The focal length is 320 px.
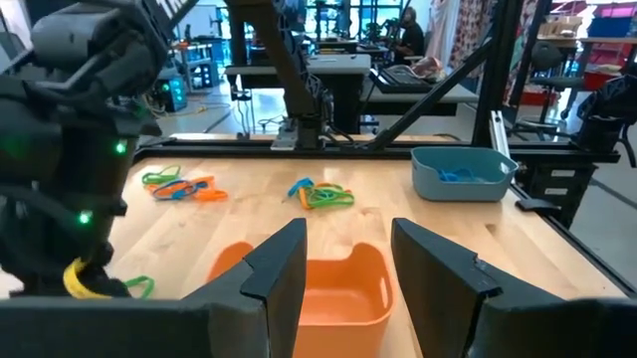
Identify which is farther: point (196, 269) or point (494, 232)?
point (494, 232)

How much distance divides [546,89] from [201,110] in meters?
4.32

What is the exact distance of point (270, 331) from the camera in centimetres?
6.0

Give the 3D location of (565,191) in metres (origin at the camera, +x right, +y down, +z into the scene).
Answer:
(0.519, 0.020, 0.677)

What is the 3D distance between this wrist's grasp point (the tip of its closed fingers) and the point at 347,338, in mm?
156

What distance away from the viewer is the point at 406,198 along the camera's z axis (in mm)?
524

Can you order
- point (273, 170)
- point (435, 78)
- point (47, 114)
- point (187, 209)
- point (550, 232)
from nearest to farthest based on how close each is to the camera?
1. point (47, 114)
2. point (550, 232)
3. point (187, 209)
4. point (273, 170)
5. point (435, 78)

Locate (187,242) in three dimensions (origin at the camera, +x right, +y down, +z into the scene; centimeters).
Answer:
(-17.4, 7.8, 41.9)

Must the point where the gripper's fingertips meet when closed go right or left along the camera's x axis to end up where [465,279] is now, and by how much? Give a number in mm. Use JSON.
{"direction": "right", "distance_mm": 19}

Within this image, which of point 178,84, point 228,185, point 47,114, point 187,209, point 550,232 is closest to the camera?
point 47,114

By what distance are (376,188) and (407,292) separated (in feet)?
1.55

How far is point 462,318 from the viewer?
64 mm

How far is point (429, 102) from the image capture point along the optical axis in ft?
2.11

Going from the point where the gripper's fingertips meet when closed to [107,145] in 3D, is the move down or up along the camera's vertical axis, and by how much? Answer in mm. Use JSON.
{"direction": "up", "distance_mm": 46}

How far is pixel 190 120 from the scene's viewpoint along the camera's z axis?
412.7 centimetres

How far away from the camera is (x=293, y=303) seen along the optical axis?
0.08 m

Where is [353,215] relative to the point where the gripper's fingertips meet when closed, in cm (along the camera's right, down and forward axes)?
(3.8, 3.0, 37.0)

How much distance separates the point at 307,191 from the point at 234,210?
11.6 centimetres

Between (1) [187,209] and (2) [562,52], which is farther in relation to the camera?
(2) [562,52]

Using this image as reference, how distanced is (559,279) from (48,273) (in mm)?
476

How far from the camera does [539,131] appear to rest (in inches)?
135.69

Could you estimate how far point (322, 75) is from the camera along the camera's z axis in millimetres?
1004

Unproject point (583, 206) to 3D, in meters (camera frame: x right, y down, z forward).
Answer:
(1.776, 0.164, 2.157)

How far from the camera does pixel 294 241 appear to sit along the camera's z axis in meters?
0.09

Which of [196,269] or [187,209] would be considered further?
[187,209]

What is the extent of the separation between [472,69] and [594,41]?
400.2 centimetres

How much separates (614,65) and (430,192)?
171.27 inches
